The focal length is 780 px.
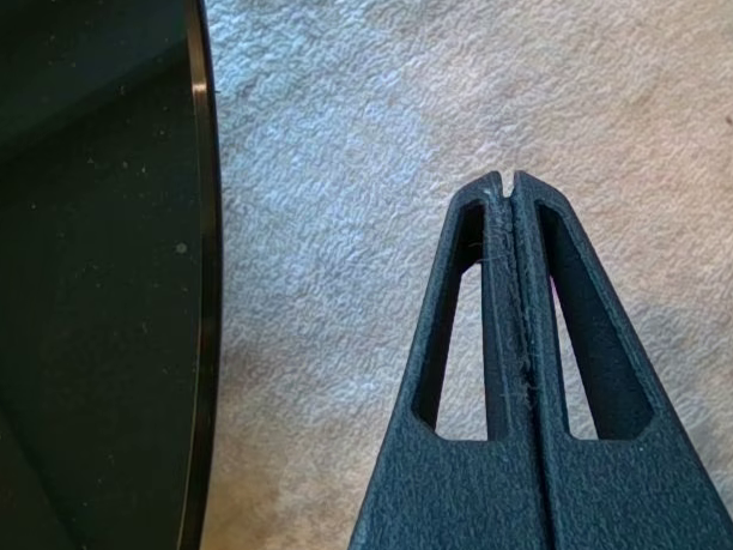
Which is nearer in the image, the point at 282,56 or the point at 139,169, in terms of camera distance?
the point at 139,169

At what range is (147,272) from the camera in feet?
0.69

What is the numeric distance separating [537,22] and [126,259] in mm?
520

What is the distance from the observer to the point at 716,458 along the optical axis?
2.085 ft

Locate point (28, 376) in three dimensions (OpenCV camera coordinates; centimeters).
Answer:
(-8.8, 2.7, 21.4)

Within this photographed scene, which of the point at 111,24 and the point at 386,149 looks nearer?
the point at 111,24

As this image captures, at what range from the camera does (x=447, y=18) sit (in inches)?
25.45

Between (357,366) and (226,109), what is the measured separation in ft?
0.78

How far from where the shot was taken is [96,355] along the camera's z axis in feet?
0.69

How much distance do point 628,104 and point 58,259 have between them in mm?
537

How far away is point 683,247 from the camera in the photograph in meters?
0.64

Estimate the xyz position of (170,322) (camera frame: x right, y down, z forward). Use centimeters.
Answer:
(-5.0, 1.3, 20.9)

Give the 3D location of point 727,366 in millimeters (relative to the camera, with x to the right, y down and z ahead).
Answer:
(302, 77, 634)

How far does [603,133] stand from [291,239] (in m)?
0.28

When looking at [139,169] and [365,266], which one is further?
[365,266]

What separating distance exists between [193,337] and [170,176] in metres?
0.04

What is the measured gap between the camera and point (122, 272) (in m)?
0.21

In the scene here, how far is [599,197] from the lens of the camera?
64.0 centimetres

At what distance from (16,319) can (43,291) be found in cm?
1.5

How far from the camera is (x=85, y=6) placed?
21.1cm

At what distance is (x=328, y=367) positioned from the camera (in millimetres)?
658
